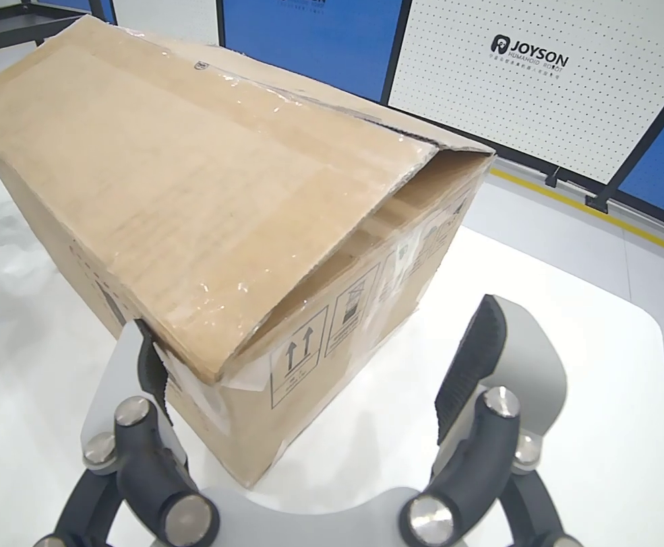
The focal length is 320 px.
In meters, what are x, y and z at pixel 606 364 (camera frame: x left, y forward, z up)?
(-0.277, 0.322, -0.093)

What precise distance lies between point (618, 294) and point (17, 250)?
1955mm

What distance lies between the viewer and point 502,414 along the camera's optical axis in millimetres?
73

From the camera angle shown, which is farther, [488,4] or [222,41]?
[222,41]

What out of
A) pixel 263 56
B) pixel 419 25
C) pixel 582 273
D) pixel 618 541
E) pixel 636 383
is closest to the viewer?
pixel 618 541

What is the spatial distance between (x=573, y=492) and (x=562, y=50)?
7.481 feet

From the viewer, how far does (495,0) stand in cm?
173.7

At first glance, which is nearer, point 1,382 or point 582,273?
point 1,382

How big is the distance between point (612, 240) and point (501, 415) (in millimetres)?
2201

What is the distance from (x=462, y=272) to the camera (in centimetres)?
38.5

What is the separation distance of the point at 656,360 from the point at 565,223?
67.78 inches

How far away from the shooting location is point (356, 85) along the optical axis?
92.79 inches

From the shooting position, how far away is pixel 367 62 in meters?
2.23

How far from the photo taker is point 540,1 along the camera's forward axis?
1.66 meters

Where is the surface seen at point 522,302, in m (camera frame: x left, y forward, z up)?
(-0.210, 0.364, -0.036)

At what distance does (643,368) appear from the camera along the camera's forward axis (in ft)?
1.06

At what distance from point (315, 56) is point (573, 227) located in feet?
6.63

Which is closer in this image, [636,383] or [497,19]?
[636,383]

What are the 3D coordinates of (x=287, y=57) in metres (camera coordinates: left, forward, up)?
(0.346, 2.444, 1.589)

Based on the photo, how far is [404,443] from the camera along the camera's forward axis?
0.25m

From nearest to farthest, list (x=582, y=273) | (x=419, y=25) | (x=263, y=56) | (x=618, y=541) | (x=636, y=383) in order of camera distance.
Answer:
(x=618, y=541) → (x=636, y=383) → (x=582, y=273) → (x=419, y=25) → (x=263, y=56)

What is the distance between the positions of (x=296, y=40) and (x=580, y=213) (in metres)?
2.19

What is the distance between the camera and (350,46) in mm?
2213
